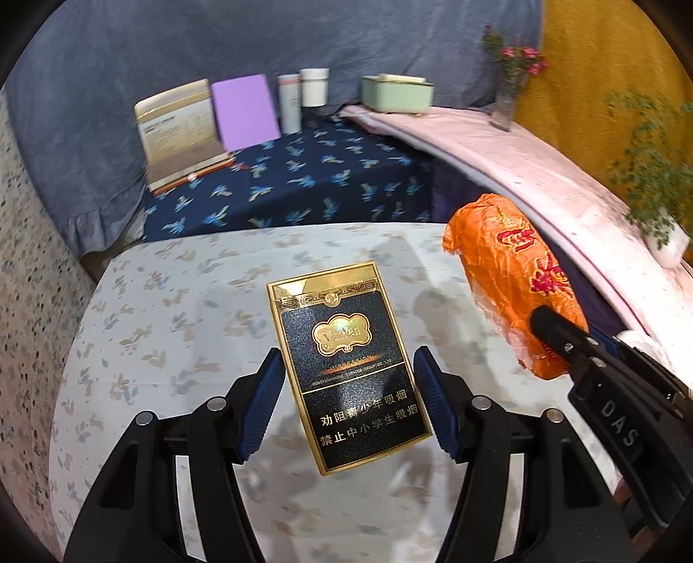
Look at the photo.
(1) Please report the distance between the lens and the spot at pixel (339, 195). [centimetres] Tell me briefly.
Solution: The spot at pixel (339, 195) sits 55.6 cm from the camera.
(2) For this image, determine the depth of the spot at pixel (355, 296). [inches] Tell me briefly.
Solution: Along the camera's viewing axis, the spot at pixel (355, 296) is 4.8 in out.
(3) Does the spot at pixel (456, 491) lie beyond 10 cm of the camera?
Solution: yes
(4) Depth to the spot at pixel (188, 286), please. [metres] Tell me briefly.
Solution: The spot at pixel (188, 286) lies at roughly 0.286 m from the camera.
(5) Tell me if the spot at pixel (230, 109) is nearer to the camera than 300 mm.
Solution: no
